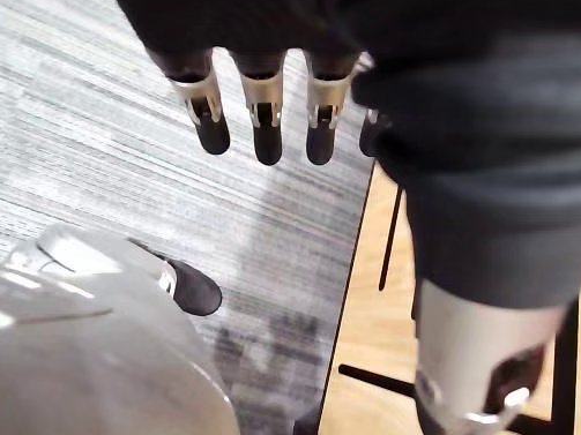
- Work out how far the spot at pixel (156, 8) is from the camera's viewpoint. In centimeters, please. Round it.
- 9 centimeters
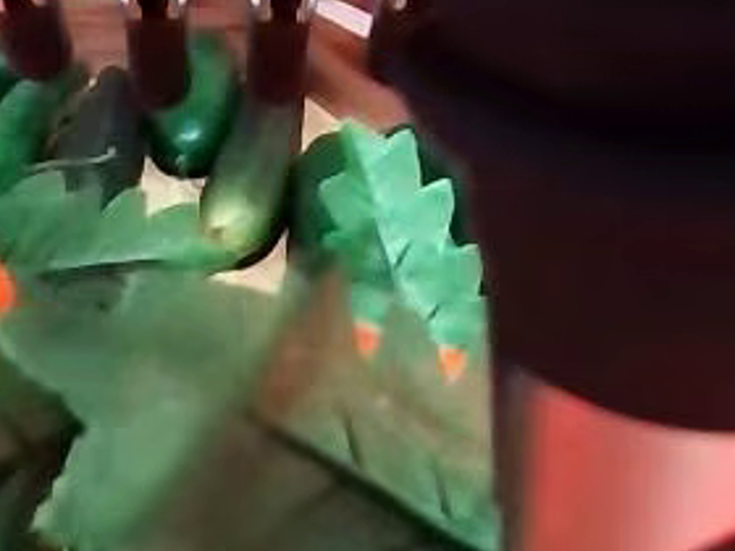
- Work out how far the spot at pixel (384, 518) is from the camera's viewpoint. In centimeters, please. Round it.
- 12 centimeters
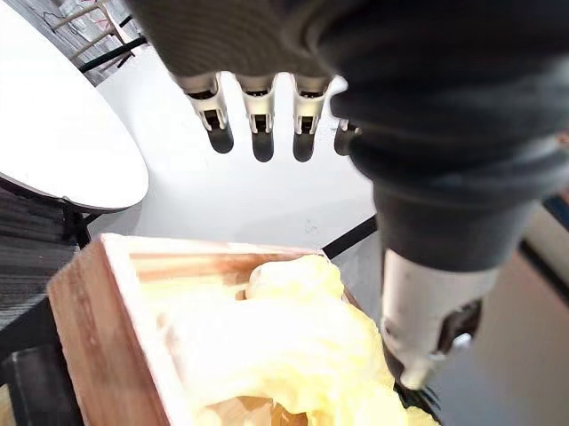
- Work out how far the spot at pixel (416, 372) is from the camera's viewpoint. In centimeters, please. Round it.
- 9 centimeters
